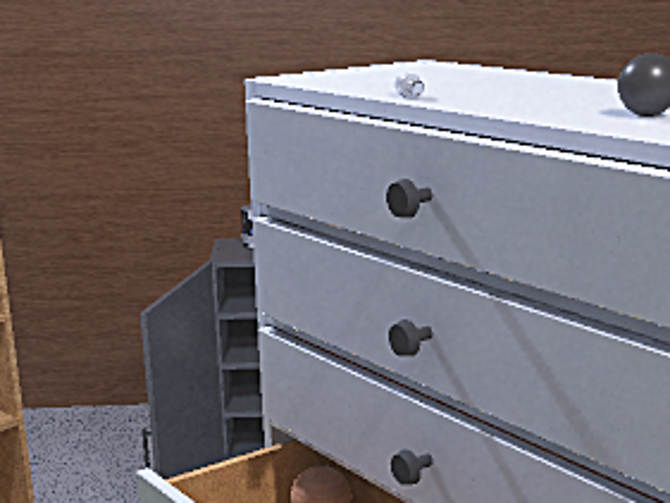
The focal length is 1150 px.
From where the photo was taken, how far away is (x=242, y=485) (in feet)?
3.469

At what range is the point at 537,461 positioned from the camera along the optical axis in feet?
2.510

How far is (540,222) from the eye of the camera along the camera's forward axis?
726mm

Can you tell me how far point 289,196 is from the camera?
963mm

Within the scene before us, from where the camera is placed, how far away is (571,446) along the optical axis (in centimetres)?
73.6
